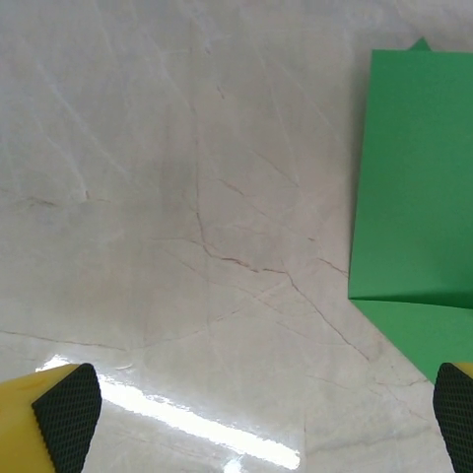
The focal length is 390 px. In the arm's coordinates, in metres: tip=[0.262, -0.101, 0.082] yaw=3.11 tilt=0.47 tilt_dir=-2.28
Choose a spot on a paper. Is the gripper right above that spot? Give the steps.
Paper: pixel (459, 168)
Spot straight below the gripper: (214, 310)
Gap right in the image: about 0.106 m
Gap up in the image: about 0.058 m
Image right, in the arm's axes = (cos(yaw), sin(yaw)) = (cos(3.11), sin(3.11)) = (-1.000, 0.032)
Image up, in the arm's axes = (-sin(yaw), cos(yaw)) = (-0.032, -1.000)
Move = gap right * image right + gap up * image up = 0.106 * (-1.000, 0.032) + 0.058 * (-0.032, -1.000) = (-0.108, -0.055) m
Target = tip + move = (0.262, -0.101) + (-0.108, -0.055) = (0.154, -0.156) m
Length of the move = sqrt((-0.108)^2 + (-0.055)^2) = 0.121 m
Lined up (within 0.02 m)? 0.121 >= 0.02, so no
